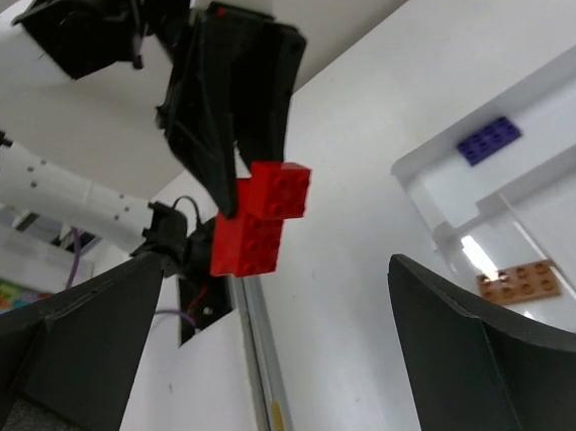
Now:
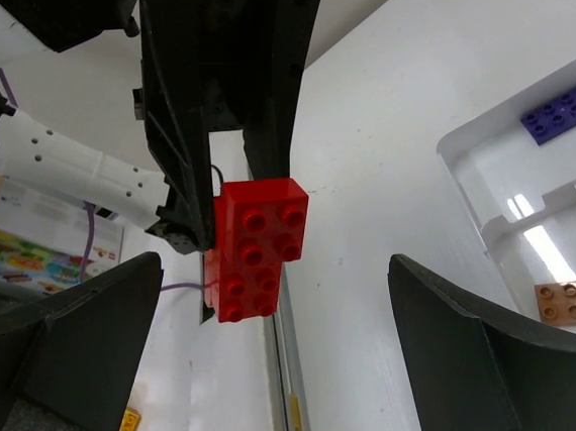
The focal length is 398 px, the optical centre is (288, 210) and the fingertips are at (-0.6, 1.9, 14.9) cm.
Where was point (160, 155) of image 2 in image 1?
[181, 156]
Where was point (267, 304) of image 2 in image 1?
[272, 262]
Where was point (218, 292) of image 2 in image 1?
[239, 250]
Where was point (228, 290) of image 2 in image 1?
[247, 247]
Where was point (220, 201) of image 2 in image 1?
[242, 180]
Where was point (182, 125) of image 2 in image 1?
[217, 124]
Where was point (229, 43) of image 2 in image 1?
[236, 78]
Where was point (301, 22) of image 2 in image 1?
[292, 63]
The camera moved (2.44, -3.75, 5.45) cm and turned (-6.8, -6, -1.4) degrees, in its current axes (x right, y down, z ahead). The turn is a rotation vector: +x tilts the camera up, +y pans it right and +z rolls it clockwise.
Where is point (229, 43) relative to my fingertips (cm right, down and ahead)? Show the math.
In image 1: (236, 78)
Lens distortion: small
Without the rotation = (236, 78) rotated by (6.8, 6, 1.4) degrees = (280, 24)
Parallax in x = 280 - 229 = 51 px
Pixels from centre = 280 - 288 = -8 px
Depth = (focal length × move right - pixels from centre × move ahead) / parallax = (398 × 2.44 - (-8) × 5.45) / 51 = (971.12 - (-43.6)) / 51 = 1014.72 / 51 = 19.9 cm
Right of the camera = (x - centre x) × depth / focal length = (229 - 288) × 19.9 / 398 = -2.9 cm
Down from the camera = (y - centre y) × depth / focal length = (43 - 210) × 19.9 / 398 = -8.3 cm
From the fingertips = (right, down, depth) - fingertips = (-2.9, -8.3, 19.9) - (-0.6, 1.9, 14.9) = (-2.3, -10.2, 5.0) cm
Between the fingers? no
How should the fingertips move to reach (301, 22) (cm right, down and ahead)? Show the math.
In image 1: (292, 63)
Lens distortion: small
Without the rotation = (292, 63) rotated by (6.8, 6, 1.4) degrees = (340, 6)
Parallax in x = 340 - 301 = 39 px
Pixels from centre = 340 - 288 = 52 px
Depth = (focal length × move right - pixels from centre × move ahead) / parallax = (398 × 2.44 - 52 × 5.45) / 39 = (971.12 - 283.4) / 39 = 687.72 / 39 = 17.6 cm
Right of the camera = (x - centre x) × depth / focal length = (301 - 288) × 17.6 / 398 = 0.6 cm
Down from the camera = (y - centre y) × depth / focal length = (22 - 210) × 17.6 / 398 = -8.3 cm
From the fingertips = (right, down, depth) - fingertips = (0.6, -8.3, 17.6) - (-0.6, 1.9, 14.9) = (1.2, -10.2, 2.7) cm
Between the fingers? no
